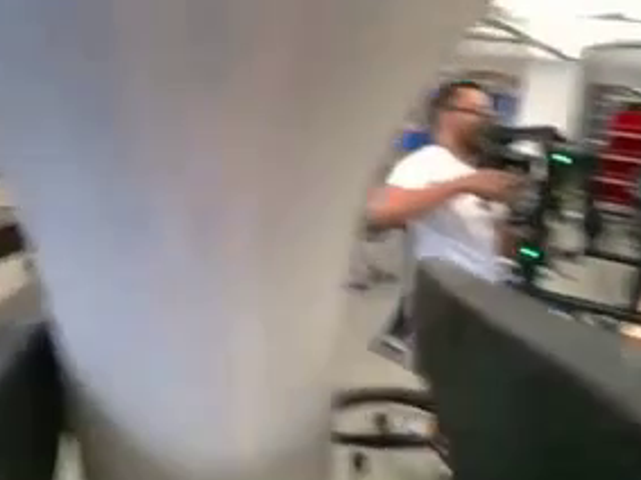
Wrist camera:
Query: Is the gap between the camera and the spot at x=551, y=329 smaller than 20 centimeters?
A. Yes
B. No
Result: A. Yes
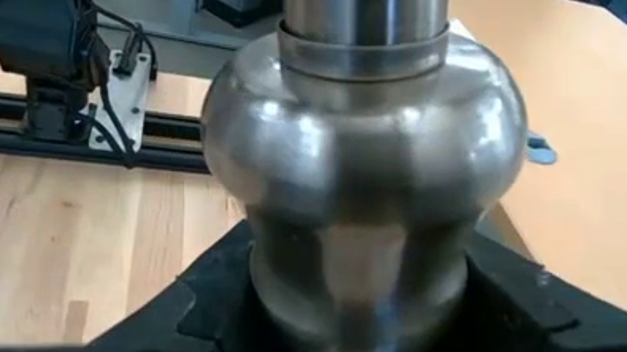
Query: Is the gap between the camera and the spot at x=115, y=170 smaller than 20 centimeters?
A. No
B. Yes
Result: A. No
